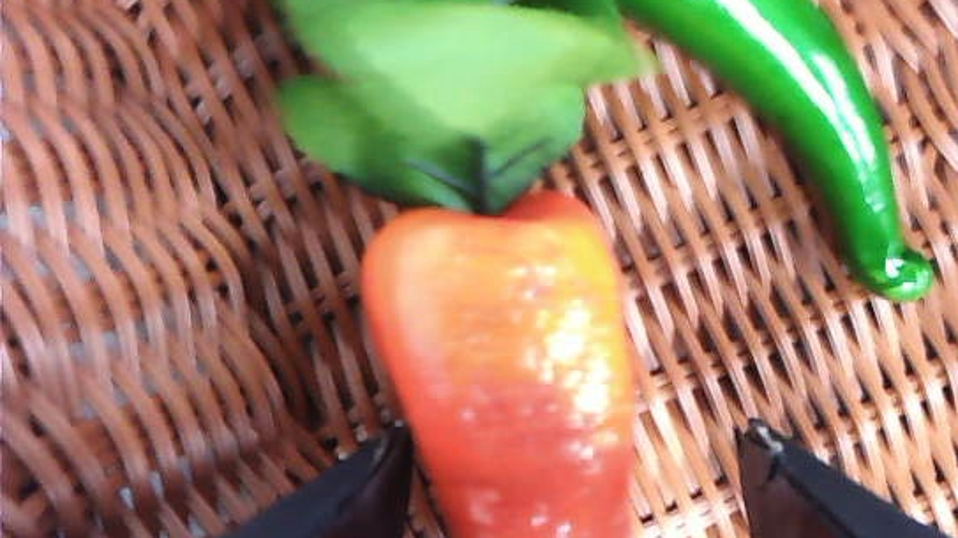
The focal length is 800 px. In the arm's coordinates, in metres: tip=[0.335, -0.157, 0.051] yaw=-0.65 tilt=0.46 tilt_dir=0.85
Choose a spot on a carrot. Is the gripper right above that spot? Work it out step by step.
Carrot: pixel (512, 425)
Spot straight below the gripper: (578, 458)
Gap right in the picture ≈ -0.010 m
Gap up in the picture ≈ 0.009 m
Picture right, in the arm's axes = (cos(yaw), sin(yaw)) = (cos(-0.65), sin(-0.65)) = (0.796, -0.605)
Picture up, in the arm's axes = (-sin(yaw), cos(yaw)) = (0.605, 0.796)
Move = gap right × picture right + gap up × picture up = -0.010 × (0.796, -0.605) + 0.009 × (0.605, 0.796) = (-0.003, 0.013) m
Target = tip + move = (0.335, -0.157) + (-0.003, 0.013) = (0.332, -0.144) m
Length of the move = √((-0.003)² + 0.013²) = 0.013 m
Lined up (within 0.02 m)? 0.013 < 0.02, so yes
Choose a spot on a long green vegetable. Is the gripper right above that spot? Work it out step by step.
Long green vegetable: pixel (741, 22)
Spot straight below the gripper: (578, 458)
Gap right in the picture ≈ 0.028 m
Gap up in the picture ≈ 0.074 m
Picture right, in the arm's axes = (cos(yaw), sin(yaw)) = (cos(-0.65), sin(-0.65)) = (0.796, -0.605)
Picture up, in the arm's axes = (-sin(yaw), cos(yaw)) = (0.605, 0.796)
Move = gap right × picture right + gap up × picture up = 0.028 × (0.796, -0.605) + 0.074 × (0.605, 0.796) = (0.067, 0.042) m
Target = tip + move = (0.335, -0.157) + (0.067, 0.042) = (0.402, -0.115) m
Length of the move = √(0.067² + 0.042²) = 0.079 m
Lined up (within 0.02 m)? 0.079 ≥ 0.02, so no
